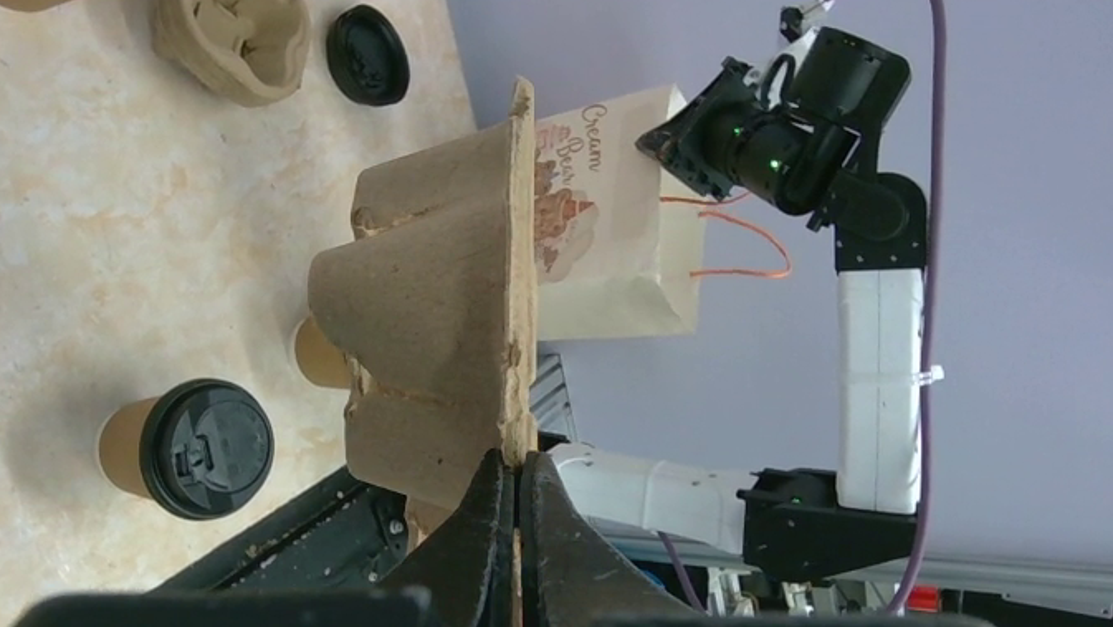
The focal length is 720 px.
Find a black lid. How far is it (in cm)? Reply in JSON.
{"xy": [369, 65], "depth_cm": 70.3}
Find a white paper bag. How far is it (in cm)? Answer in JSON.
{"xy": [617, 239], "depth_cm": 68.0}
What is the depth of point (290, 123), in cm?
63.7
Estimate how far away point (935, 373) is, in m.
0.504
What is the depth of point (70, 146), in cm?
47.6
